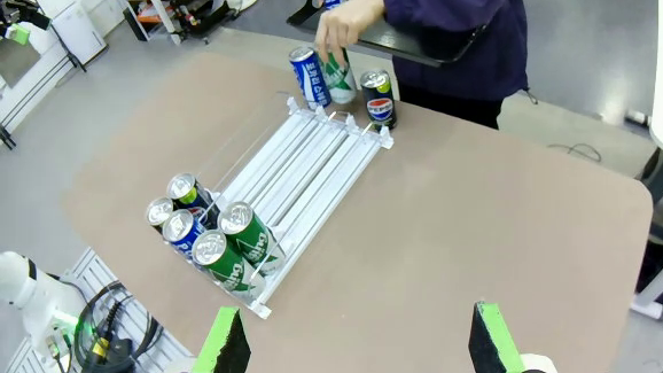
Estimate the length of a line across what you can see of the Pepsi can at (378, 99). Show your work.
Physical span ≈ 9.9 cm
Endpoints: (373, 70), (383, 124)
Apparent span = √((383 - 373)² + (124 - 70)²) = 55 px
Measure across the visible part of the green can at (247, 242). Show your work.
Physical span ≈ 5.3 cm
Endpoints: (237, 251), (266, 226)
Apparent span = √((266 - 237)² + (251 - 226)²) = 38 px
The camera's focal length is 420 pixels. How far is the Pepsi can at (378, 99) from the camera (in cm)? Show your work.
Distance from the camera = focal length · physical span / apparent span = 420 · 9.9 / 55 = 75.6 cm
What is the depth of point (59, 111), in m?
2.909
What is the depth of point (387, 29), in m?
0.695
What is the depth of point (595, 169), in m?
0.635
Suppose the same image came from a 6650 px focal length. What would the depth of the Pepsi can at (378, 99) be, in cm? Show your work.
Distance from the camera = focal length · physical span / apparent span = 6650 · 9.9 / 55 = 1197.0 cm
